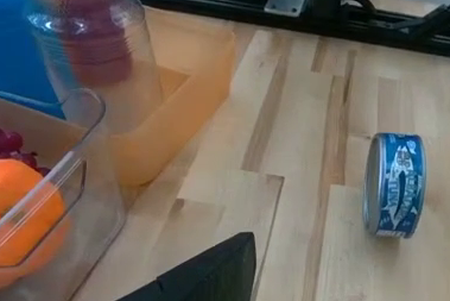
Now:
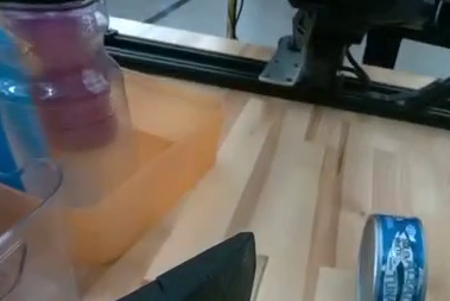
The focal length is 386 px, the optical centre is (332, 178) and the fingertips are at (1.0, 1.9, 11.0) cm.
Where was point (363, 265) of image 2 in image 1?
[369, 178]
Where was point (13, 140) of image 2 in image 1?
[53, 73]
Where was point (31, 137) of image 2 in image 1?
[67, 70]
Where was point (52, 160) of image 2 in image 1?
[92, 90]
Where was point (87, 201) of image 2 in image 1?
[122, 129]
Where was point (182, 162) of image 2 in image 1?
[199, 94]
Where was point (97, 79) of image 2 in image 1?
[123, 13]
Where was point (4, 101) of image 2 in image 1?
[42, 36]
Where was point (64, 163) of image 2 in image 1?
[102, 93]
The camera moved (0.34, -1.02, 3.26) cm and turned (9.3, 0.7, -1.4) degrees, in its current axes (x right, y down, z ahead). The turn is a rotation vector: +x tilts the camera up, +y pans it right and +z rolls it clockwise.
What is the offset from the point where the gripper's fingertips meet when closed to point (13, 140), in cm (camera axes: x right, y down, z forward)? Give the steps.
Same point in image 1: (53, 73)
Lens distortion: small
Corrected for the turn = (53, 73) rotated by (-9.3, -0.7, 1.4) degrees = (57, 131)
Shift in x = 57 - 13 = 44 px
Pixels from centre = 57 - 332 = -275 px
Depth = (focal length × move right - pixels from centre × move ahead) / shift = (386 × 0.34 - (-275) × 3.26) / 44 = (131.24 - (-896.5)) / 44 = 1027.74 / 44 = 23.4 cm
Right of the camera ≈ -19.6 cm
Down from the camera ≈ -2.3 cm
Offset = (right, down, depth) - fingertips = (-19.6, -2.3, 23.4) - (1.0, 1.9, 11.0) = (-20.6, -4.2, 12.4) cm
Is that point where the fingertips would close? no
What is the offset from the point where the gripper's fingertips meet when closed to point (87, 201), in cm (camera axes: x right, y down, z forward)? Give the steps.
Same point in image 1: (122, 129)
Lens distortion: small
Corrected for the turn = (122, 129) rotated by (-9.3, -0.7, 1.4) degrees = (118, 187)
Shift in x = 118 - 87 = 31 px
Pixels from centre = 118 - 332 = -214 px
Depth = (focal length × move right - pixels from centre × move ahead) / shift = (386 × 0.34 - (-214) × 3.26) / 31 = (131.24 - (-697.64)) / 31 = 828.88 / 31 = 26.7 cm
Right of the camera ≈ -17.1 cm
Down from the camera ≈ 1.6 cm
Offset = (right, down, depth) - fingertips = (-17.1, 1.6, 26.7) - (1.0, 1.9, 11.0) = (-18.1, -0.3, 15.7) cm
Is that point where the fingertips would close? no
